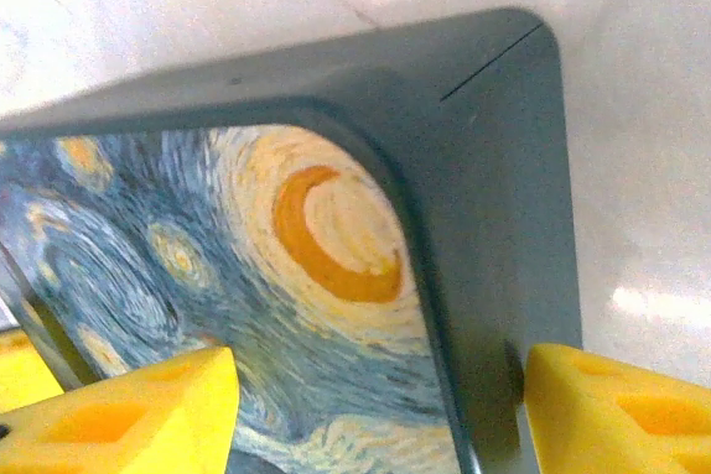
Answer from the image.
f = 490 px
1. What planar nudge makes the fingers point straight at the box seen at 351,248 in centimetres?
0.4 cm to the left / 3.5 cm up
